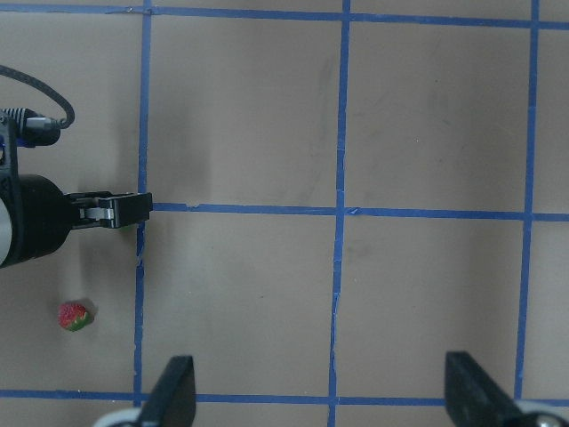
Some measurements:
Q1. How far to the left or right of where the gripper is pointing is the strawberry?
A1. About 264 mm left, I think.

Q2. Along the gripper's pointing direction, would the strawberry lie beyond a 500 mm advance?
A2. no

